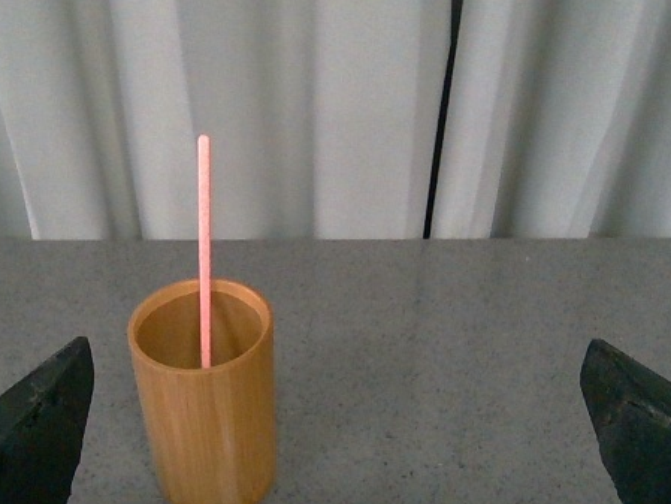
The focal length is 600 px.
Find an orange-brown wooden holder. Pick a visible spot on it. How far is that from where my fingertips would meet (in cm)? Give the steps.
Where the fingertips would meet: at (324, 355), depth ≈ 10.0 cm
Orange-brown wooden holder: at (208, 416), depth ≈ 31.5 cm
Forward = object depth − fingertip depth = 31.5 − 10.0 = 21.5 cm
Right of the fingertips ≈ -4.4 cm
Down from the fingertips ≈ 8.1 cm
Distance = √(forward² + right² + down²) = √(21.5² + (-4.4)² + 8.1²) = 23.4 cm
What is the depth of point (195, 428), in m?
0.319
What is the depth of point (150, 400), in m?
0.323
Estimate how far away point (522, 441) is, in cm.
41.4
